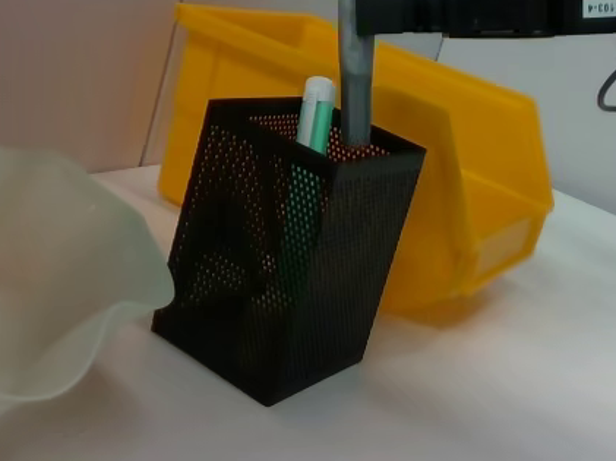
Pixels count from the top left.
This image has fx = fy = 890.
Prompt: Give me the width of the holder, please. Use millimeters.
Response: 97 millimeters

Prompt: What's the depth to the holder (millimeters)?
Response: 361 millimeters

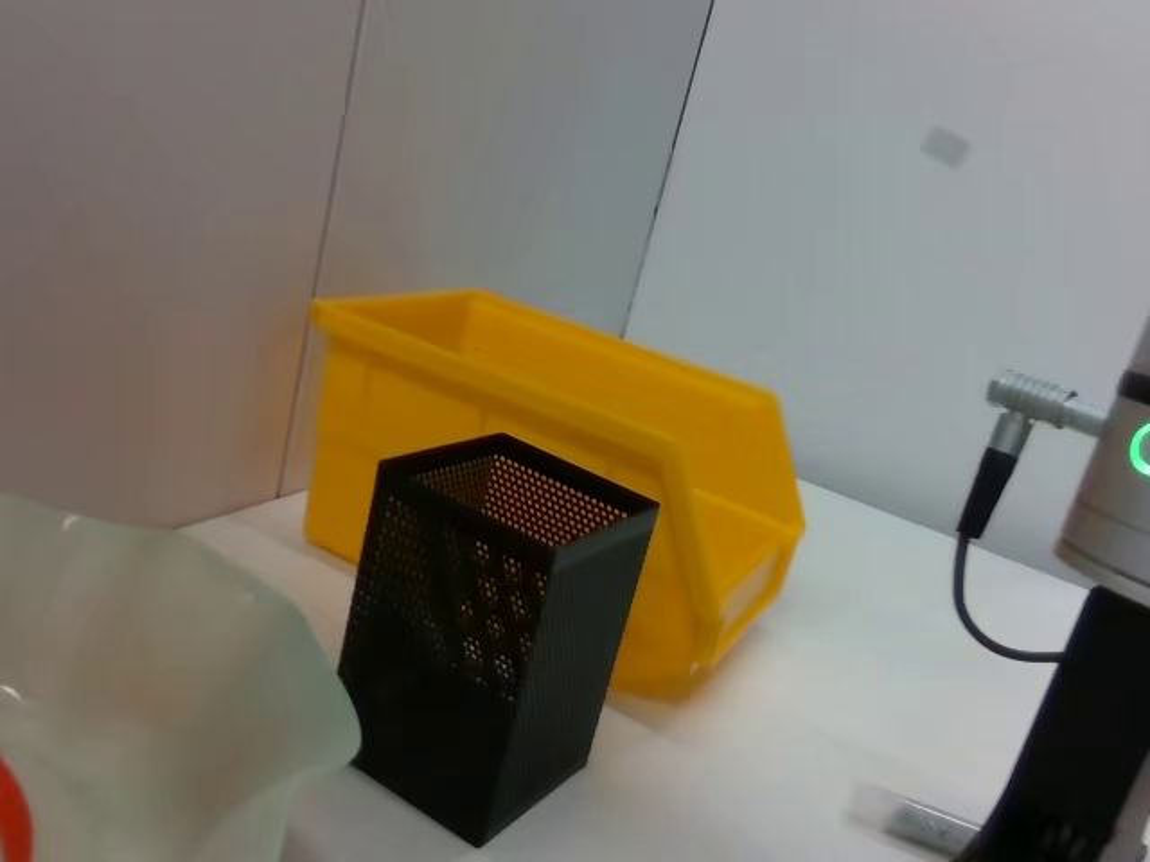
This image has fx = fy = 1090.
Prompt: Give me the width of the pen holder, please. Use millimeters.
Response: 97 millimeters

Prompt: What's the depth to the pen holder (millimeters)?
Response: 343 millimeters

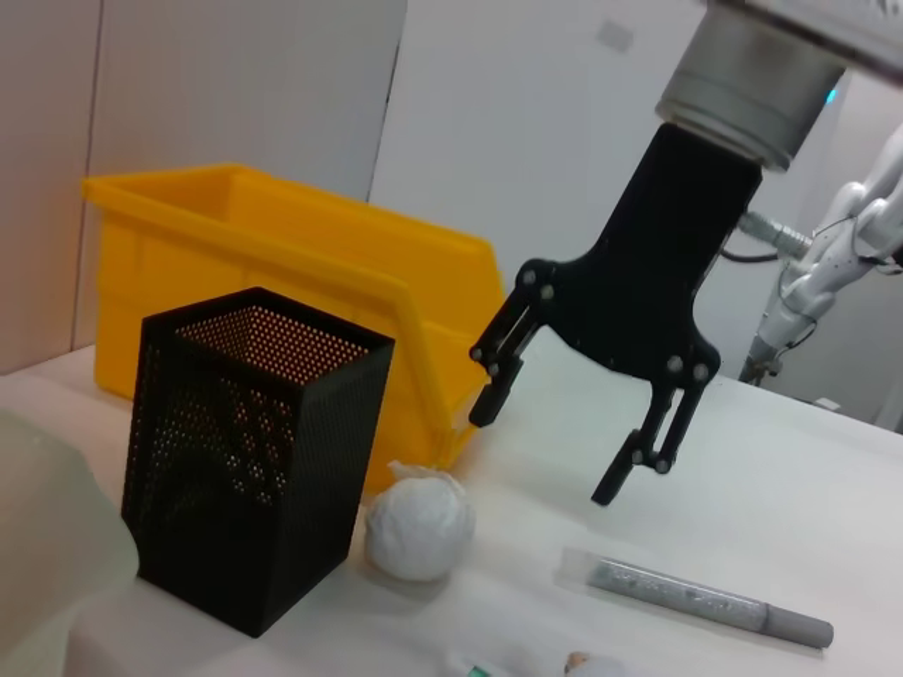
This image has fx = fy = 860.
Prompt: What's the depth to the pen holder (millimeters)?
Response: 313 millimeters

